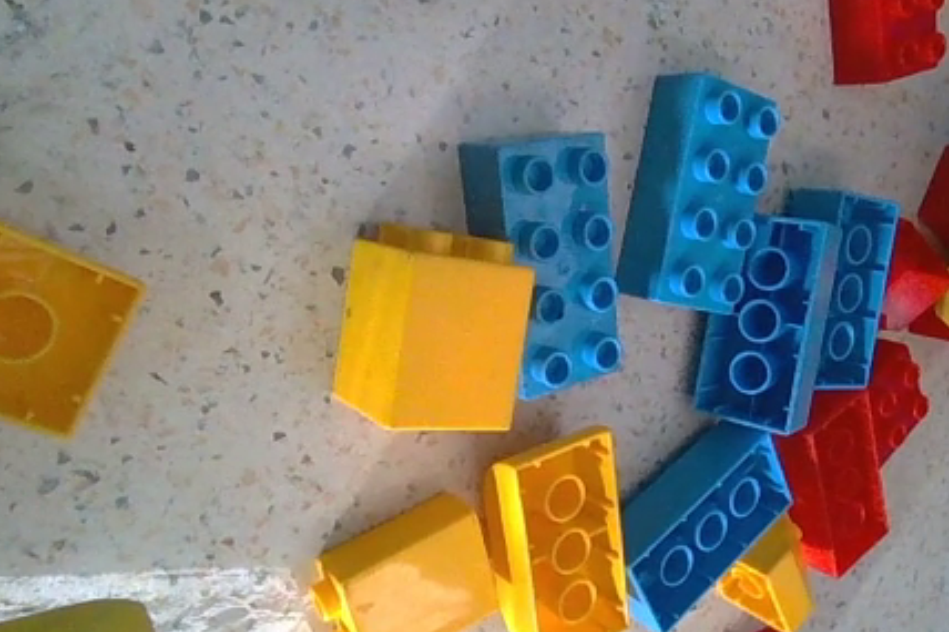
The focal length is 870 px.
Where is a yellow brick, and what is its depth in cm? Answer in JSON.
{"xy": [398, 590], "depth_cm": 21.0}
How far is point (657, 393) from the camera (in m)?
0.271
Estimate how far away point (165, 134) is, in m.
0.175
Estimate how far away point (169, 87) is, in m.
0.174
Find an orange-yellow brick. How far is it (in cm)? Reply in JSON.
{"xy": [435, 302], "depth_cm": 18.4}
